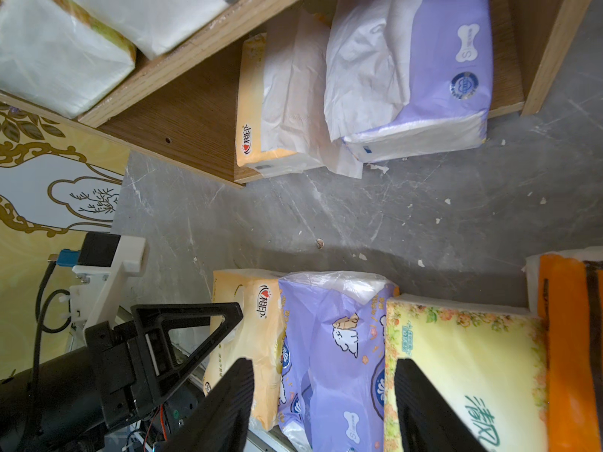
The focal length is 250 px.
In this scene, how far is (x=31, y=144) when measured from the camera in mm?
471

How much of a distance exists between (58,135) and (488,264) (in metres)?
0.686

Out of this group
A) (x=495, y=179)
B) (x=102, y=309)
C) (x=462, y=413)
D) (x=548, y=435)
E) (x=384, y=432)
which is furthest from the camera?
(x=102, y=309)

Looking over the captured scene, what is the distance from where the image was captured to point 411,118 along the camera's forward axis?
6.27 inches

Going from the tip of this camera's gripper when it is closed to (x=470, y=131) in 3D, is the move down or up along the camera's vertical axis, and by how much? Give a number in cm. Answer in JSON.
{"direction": "up", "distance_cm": 11.1}

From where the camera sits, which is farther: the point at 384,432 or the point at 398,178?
the point at 398,178

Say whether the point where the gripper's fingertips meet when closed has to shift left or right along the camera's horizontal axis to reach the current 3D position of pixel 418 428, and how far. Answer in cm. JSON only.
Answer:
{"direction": "right", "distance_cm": 2.8}

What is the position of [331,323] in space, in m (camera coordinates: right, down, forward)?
(0.025, 0.073, 0.203)

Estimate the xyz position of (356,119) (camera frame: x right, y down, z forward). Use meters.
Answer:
(0.038, -0.068, 0.172)

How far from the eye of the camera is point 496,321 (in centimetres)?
14.4

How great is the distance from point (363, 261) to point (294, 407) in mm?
140

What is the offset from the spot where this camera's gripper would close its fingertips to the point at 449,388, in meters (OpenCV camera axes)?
(0.085, 0.044, 0.057)

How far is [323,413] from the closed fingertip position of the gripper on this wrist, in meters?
0.132

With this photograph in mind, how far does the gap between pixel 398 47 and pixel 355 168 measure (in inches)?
3.90

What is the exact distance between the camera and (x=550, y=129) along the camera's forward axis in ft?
0.597

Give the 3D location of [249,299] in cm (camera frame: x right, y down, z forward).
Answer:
(-4.9, 6.7, 25.1)

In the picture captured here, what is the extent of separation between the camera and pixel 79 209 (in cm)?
53.2

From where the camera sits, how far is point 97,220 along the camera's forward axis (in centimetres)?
55.7

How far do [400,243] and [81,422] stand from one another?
10.88 inches

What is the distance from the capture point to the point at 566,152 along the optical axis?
175mm

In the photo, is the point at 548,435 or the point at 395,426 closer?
the point at 548,435

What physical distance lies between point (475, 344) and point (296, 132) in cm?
19.0

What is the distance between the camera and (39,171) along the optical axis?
1.582ft

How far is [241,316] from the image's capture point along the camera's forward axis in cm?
24.1

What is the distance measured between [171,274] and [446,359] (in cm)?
38.5

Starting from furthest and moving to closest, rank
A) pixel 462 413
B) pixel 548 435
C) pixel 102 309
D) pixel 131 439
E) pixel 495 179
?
pixel 131 439
pixel 102 309
pixel 495 179
pixel 462 413
pixel 548 435
